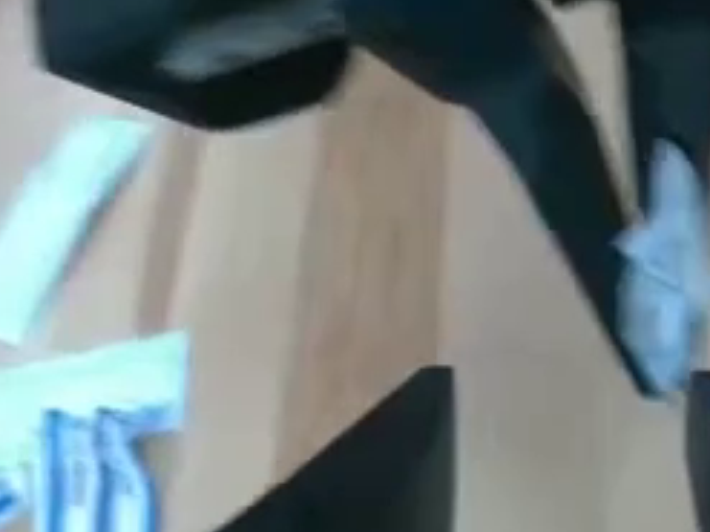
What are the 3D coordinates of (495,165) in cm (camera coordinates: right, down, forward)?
(4.3, -3.0, 27.7)

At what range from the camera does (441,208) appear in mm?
278

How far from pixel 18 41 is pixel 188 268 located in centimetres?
15.2

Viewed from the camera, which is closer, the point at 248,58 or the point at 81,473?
the point at 248,58

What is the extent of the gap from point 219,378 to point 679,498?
0.134 metres

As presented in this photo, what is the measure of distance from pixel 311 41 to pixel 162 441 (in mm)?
137

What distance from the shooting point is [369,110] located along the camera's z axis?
1.006 feet

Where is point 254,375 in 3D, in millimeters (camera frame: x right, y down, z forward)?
(-28, 31, 275)

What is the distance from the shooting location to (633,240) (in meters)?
0.137

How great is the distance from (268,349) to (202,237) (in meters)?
0.051

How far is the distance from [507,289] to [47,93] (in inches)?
8.14

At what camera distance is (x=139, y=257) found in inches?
12.34

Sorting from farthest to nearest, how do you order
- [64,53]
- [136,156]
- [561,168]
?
[136,156]
[64,53]
[561,168]

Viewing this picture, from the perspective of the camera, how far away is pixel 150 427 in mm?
279

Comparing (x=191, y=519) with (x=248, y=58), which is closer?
(x=248, y=58)

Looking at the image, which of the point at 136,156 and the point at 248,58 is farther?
the point at 136,156

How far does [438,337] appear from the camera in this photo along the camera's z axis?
25.8 cm

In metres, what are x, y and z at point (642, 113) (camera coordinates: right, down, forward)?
(0.044, -0.023, 0.138)

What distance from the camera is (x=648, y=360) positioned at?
133 millimetres

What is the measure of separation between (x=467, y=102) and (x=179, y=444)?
16.0cm

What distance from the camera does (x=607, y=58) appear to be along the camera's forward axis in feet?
0.927

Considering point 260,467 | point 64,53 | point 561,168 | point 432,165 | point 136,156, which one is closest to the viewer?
point 561,168

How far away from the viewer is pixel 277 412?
0.266 metres
